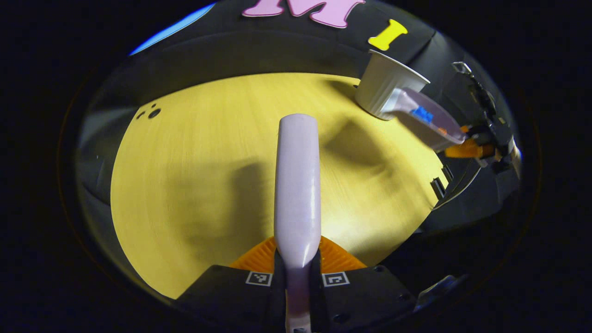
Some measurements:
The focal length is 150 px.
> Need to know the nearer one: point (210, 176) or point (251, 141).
point (210, 176)
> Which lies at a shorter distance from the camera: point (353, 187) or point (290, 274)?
point (290, 274)
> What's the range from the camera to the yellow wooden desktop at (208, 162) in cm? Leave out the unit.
24.0
